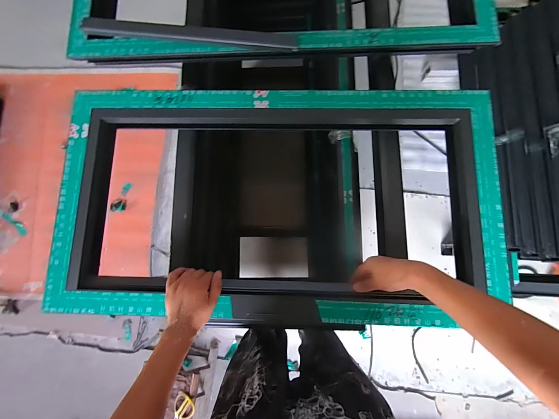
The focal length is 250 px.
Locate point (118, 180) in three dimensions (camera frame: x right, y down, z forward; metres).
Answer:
(-0.864, -0.154, 1.361)

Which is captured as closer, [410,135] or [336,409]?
[336,409]

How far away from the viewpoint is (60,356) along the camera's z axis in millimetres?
1356

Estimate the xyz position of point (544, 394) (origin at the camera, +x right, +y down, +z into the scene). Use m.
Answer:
(0.275, 0.192, 0.264)

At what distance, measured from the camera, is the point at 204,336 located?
130.9 centimetres

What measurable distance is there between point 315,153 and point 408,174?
25.03 inches

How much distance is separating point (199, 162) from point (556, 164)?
46.12 inches

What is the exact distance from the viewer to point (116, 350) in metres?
1.381

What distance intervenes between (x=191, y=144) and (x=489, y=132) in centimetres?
66.1

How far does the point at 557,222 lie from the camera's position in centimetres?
85.2

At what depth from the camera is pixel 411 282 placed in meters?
0.398

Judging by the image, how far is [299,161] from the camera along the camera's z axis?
1.629 meters

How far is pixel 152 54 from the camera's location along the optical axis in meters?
0.594

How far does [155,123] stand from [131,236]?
44.32 inches

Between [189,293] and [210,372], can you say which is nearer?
[189,293]

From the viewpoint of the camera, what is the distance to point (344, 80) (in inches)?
28.14

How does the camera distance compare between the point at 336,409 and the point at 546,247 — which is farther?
the point at 546,247

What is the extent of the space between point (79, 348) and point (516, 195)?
7.148 feet

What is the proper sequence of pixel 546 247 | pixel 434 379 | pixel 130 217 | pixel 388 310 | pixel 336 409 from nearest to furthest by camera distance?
1. pixel 336 409
2. pixel 388 310
3. pixel 546 247
4. pixel 434 379
5. pixel 130 217

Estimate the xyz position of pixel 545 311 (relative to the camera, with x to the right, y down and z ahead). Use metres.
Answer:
(1.401, 0.537, 1.339)

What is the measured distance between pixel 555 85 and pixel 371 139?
2.518ft

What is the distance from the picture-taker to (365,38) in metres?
0.573

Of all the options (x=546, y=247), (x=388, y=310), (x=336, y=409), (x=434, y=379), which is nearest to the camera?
(x=336, y=409)
